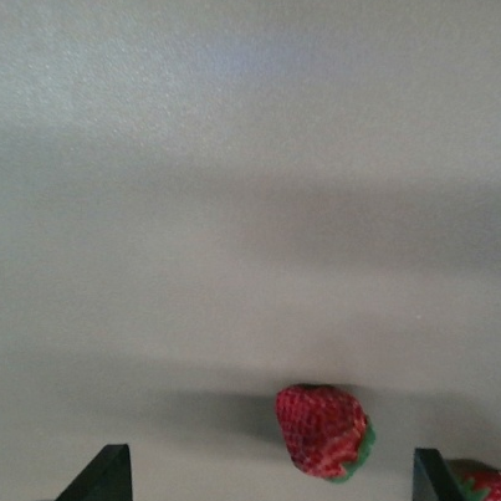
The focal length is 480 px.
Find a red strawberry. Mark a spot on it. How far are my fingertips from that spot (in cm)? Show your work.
Where the fingertips would meet: pixel (277, 458), depth ≈ 16.4 cm
Red strawberry: pixel (328, 435), depth ≈ 16.5 cm
Forward = object depth − fingertip depth = 16.5 − 16.4 = 0.1 cm
Right of the fingertips ≈ 1.8 cm
Down from the fingertips ≈ -0.7 cm
Distance = √(forward² + right² + down²) = √(0.1² + 1.8² + (-0.7)²) = 1.9 cm
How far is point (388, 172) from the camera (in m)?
0.164
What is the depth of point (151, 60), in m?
0.156
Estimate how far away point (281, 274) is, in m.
0.175
